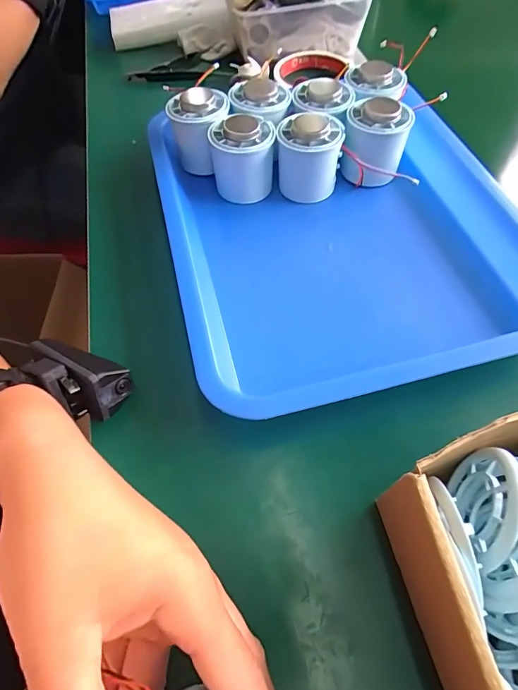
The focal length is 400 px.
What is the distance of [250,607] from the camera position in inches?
8.15

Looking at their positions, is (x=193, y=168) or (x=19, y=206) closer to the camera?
(x=193, y=168)

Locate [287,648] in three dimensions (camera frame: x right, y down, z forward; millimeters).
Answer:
(14, 149, 197)

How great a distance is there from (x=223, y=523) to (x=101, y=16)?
673mm

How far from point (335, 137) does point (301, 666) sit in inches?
13.74

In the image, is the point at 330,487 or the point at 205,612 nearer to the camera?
the point at 205,612

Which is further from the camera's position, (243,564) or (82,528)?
(243,564)

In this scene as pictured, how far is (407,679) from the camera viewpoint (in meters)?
0.189

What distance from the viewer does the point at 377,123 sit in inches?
12.96

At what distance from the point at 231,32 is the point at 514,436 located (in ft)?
1.713

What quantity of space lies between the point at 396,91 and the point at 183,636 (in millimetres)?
421

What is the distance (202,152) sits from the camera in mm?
357

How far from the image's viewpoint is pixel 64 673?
139 millimetres

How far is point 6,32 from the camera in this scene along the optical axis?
51.8 cm

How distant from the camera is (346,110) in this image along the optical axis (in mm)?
340

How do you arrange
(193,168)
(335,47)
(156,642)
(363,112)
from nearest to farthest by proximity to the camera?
(156,642) < (363,112) < (193,168) < (335,47)

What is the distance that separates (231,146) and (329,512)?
0.276m

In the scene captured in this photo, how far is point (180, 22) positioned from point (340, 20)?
0.204 m

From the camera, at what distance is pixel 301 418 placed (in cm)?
23.0

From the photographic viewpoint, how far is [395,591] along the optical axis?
0.208 meters

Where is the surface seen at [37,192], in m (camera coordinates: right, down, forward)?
(-0.391, -0.269, 0.709)

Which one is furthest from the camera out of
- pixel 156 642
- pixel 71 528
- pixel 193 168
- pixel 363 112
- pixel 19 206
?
pixel 19 206

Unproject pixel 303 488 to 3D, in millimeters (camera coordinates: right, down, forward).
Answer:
(25, 82, 229)
